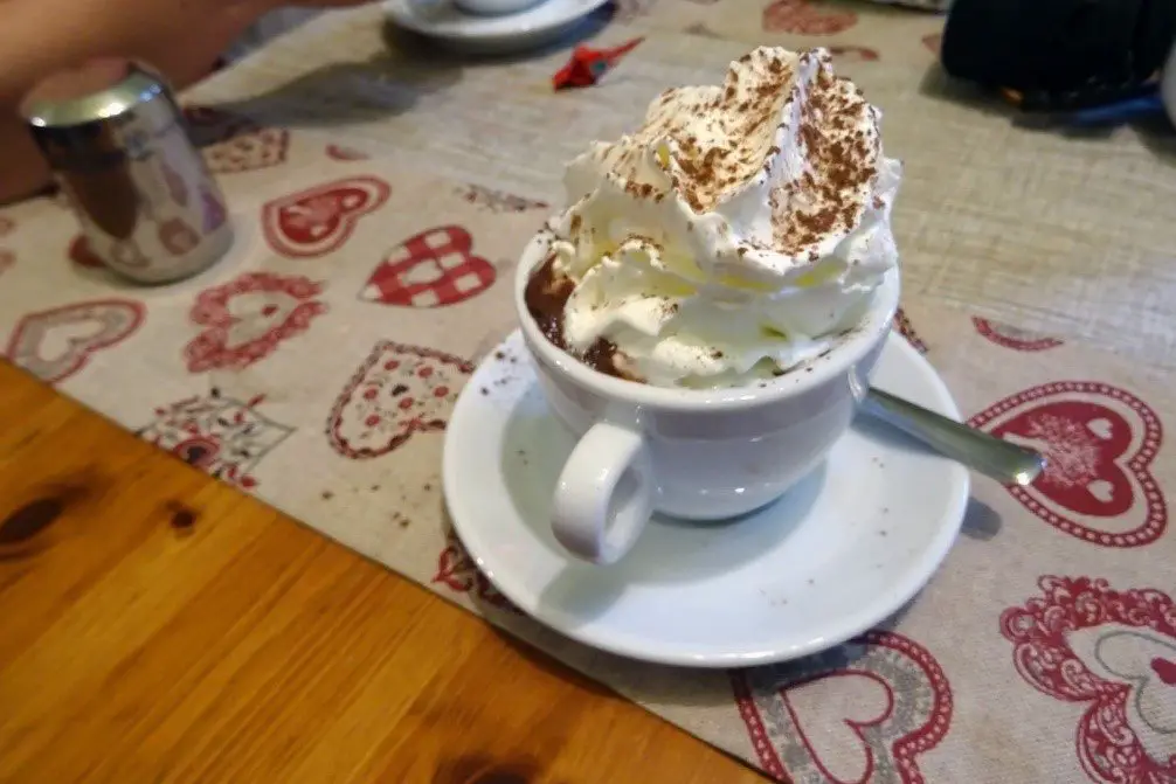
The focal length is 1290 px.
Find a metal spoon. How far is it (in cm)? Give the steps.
Location: (957, 438)
Opposite edges: (863, 399), (1037, 473)
Apparent size = √((1037 - 863)² + (473 - 399)²) = 189 px
True size ≈ 5.8 cm
Depth = focal length × true size / apparent size = 1290 × 5.8 / 189 = 39.6 cm
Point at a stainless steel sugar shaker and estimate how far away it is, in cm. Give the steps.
Location: (130, 170)
Opposite edges: (66, 73), (195, 272)
Apparent size = √((195 - 66)² + (272 - 73)²) = 237 px
True size ≈ 9.5 cm
Depth = focal length × true size / apparent size = 1290 × 9.5 / 237 = 51.7 cm
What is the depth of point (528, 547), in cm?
38.4
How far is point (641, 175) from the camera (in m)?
0.366
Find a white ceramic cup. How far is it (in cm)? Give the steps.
Location: (692, 434)
Opposite edges: (568, 458), (860, 395)
Apparent size = √((860 - 568)² + (458 - 395)²) = 299 px
True size ≈ 8.1 cm
Depth = focal length × true size / apparent size = 1290 × 8.1 / 299 = 34.9 cm
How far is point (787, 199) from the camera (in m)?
0.365
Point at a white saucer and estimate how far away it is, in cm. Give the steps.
Location: (708, 564)
Opposite edges: (454, 519), (948, 547)
Apparent size = √((948 - 454)² + (547 - 519)²) = 495 px
True size ≈ 14.6 cm
Depth = focal length × true size / apparent size = 1290 × 14.6 / 495 = 38.0 cm
